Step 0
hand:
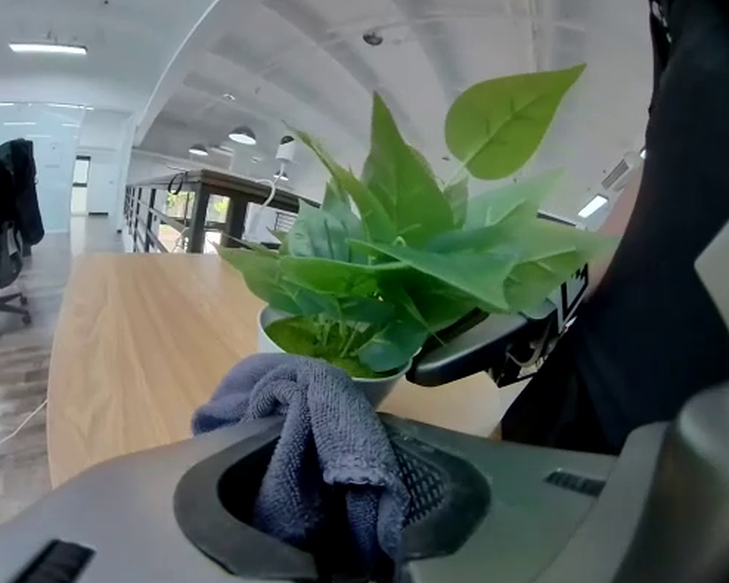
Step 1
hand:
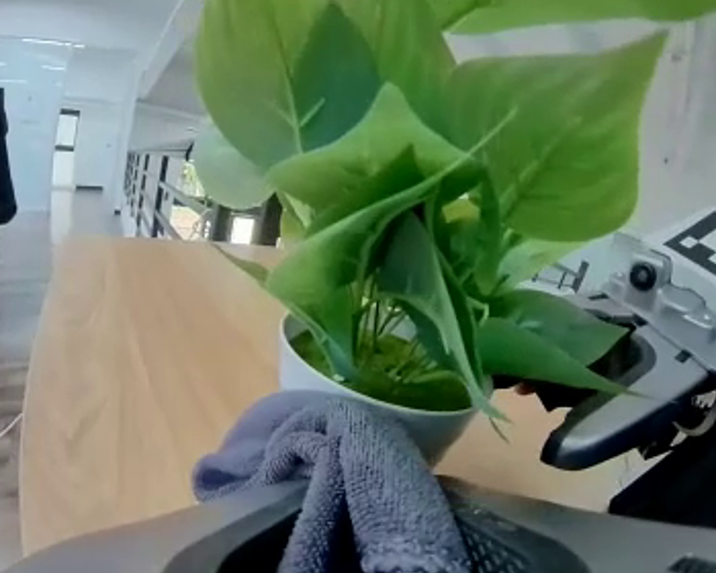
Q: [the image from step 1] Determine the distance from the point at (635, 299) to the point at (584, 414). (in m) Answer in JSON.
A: {"estimate_m": 0.10}
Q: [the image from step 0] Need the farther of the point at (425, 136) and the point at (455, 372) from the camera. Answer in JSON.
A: {"estimate": "point at (425, 136)"}
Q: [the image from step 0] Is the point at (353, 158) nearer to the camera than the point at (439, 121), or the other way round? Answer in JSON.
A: {"estimate": "point at (439, 121)"}
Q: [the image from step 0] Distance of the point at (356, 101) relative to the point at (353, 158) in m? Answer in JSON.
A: {"estimate_m": 2.28}
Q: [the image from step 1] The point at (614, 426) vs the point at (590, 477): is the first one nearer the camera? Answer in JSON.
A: {"estimate": true}
